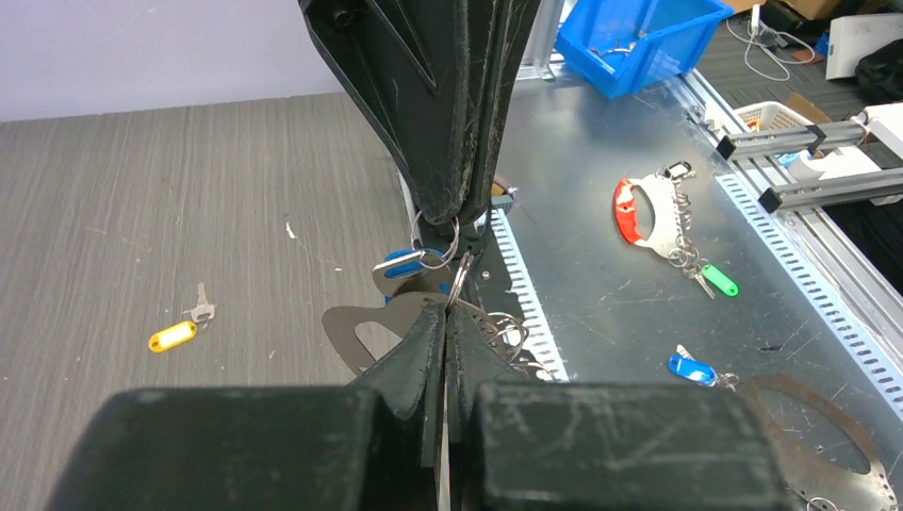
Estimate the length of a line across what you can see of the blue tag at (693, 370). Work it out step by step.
Physical size ≈ 5.3 cm
Edge pixels: (668, 361), (716, 379)
Apparent size = √((716 - 668)² + (379 - 361)²) = 51 px
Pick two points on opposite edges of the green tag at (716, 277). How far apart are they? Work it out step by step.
Physical size ≈ 4.9 cm
Edge pixels: (703, 267), (736, 293)
Apparent size = √((736 - 703)² + (293 - 267)²) = 42 px
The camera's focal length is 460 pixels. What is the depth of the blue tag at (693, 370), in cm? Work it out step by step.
Depth = focal length × physical size / apparent size = 460 × 5.3 / 51 = 47.8 cm
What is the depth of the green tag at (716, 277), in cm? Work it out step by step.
Depth = focal length × physical size / apparent size = 460 × 4.9 / 42 = 53.7 cm
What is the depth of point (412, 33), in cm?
13.0
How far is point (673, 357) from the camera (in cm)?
50.9
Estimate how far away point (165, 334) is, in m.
0.491
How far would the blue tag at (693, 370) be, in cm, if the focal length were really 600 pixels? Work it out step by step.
Depth = focal length × physical size / apparent size = 600 × 5.3 / 51 = 62.4 cm
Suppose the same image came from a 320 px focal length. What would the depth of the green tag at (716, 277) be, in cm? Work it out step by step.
Depth = focal length × physical size / apparent size = 320 × 4.9 / 42 = 37.3 cm
